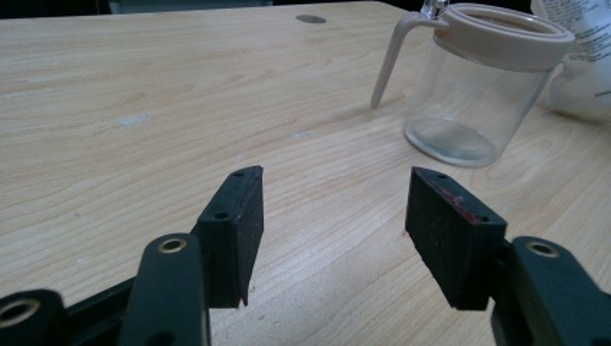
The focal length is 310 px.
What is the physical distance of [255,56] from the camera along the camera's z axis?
1.155ft

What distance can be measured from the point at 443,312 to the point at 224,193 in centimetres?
11.8

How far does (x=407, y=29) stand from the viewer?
0.20 metres

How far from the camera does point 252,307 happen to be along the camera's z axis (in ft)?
0.44

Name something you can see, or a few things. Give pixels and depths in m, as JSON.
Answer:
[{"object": "jar", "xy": [479, 87], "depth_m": 0.196}]

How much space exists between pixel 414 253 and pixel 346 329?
58 millimetres

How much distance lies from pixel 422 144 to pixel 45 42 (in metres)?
0.38

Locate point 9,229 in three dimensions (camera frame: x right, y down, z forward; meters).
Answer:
(-0.144, 0.027, 0.151)

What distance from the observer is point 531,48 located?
0.17 metres

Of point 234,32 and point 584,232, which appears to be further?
point 234,32

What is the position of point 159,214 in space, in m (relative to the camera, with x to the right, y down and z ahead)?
(-0.079, 0.022, 0.168)

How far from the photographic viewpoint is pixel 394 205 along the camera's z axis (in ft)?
0.63

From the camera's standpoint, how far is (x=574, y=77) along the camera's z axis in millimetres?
293

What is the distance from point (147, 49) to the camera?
33.4 cm

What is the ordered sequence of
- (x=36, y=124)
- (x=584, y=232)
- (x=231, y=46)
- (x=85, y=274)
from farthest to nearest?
1. (x=231, y=46)
2. (x=36, y=124)
3. (x=584, y=232)
4. (x=85, y=274)

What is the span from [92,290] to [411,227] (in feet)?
0.44

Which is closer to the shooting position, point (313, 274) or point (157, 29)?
point (313, 274)

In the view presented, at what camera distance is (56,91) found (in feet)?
0.82
